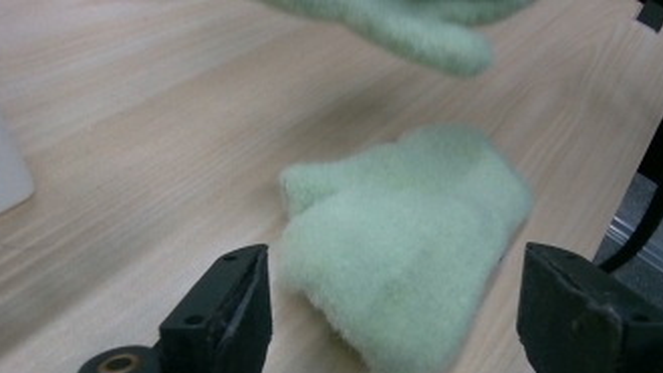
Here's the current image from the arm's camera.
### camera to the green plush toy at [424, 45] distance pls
about 150 mm

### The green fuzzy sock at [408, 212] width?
about 71 mm

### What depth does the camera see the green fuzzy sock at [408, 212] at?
about 154 mm

